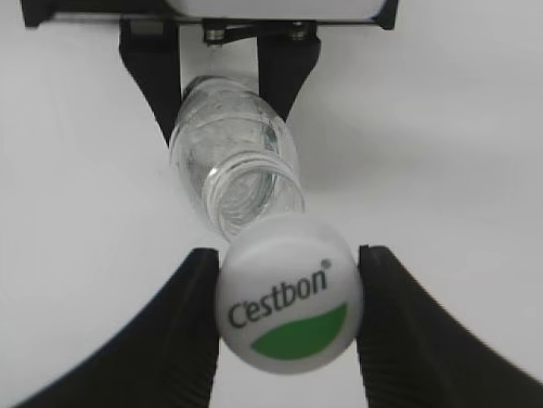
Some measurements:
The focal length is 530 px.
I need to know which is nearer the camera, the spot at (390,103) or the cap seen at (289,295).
cap seen at (289,295)
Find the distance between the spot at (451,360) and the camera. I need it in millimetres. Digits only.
75
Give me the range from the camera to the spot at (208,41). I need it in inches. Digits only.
8.3
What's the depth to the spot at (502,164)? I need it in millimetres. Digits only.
365
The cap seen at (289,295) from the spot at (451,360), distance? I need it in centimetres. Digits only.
3.8
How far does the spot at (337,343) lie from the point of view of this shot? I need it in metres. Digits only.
0.109
